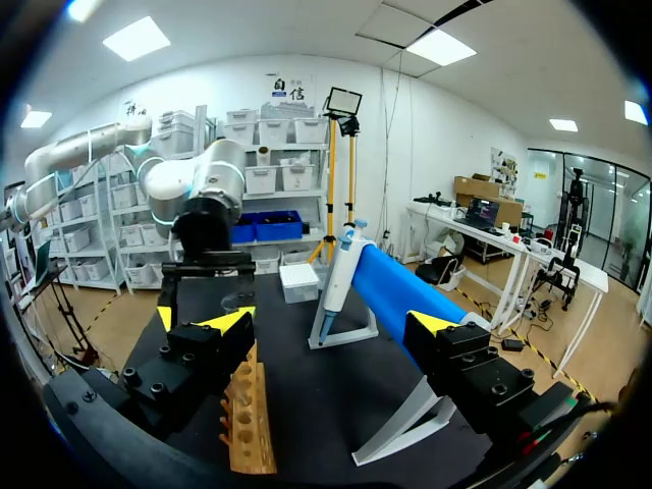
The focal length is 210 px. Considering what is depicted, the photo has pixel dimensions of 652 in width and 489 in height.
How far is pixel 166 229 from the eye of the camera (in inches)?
14.05

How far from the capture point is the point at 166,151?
1.411 m

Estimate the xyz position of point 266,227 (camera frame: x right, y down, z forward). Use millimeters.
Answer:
(-548, -90, 1785)

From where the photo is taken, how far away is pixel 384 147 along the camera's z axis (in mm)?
2443

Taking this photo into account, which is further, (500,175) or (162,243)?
(500,175)

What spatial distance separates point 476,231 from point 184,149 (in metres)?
2.698

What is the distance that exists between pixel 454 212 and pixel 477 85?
2.110 m

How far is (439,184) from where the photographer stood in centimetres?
281.4

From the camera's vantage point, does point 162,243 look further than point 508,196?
No

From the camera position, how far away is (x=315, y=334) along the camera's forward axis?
43.2 centimetres

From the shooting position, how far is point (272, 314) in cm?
55.1

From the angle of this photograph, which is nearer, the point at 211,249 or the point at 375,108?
the point at 211,249

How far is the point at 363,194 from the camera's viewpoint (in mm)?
2540

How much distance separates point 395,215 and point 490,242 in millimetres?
1480

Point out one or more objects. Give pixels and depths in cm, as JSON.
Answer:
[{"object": "white pipette", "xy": [341, 273], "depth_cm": 30.3}, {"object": "white box", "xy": [301, 282], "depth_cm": 60.3}]

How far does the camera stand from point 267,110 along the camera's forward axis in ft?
6.479

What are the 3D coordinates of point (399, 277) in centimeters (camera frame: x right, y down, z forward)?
(7.3, 4.2, 21.7)

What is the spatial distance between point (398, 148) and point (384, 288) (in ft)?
8.863
